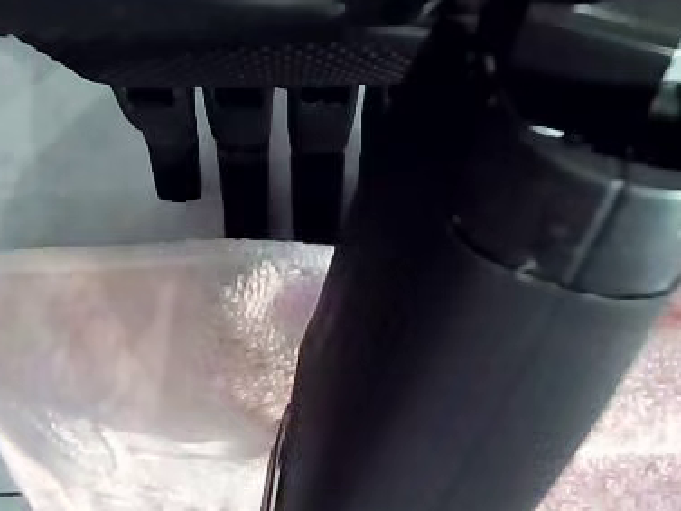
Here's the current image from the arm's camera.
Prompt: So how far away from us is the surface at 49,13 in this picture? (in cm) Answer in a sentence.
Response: The surface at 49,13 sits 6.1 centimetres from the camera.

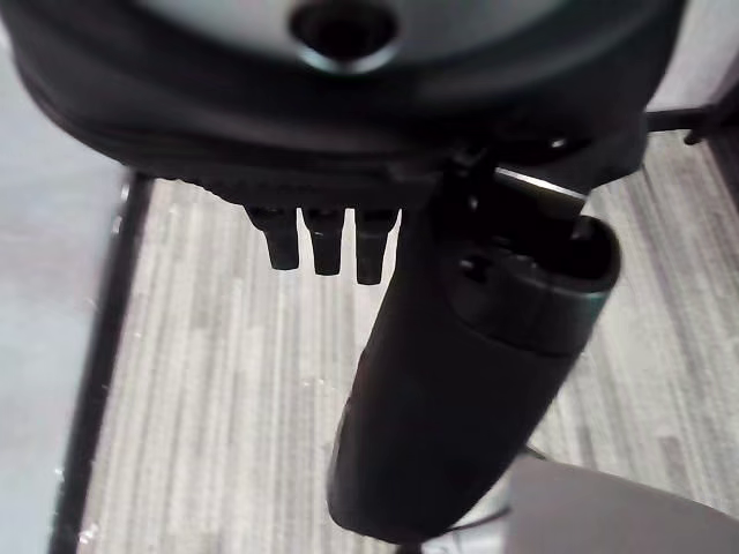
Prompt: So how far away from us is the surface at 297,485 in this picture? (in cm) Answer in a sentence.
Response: The surface at 297,485 sits 56.9 centimetres from the camera.

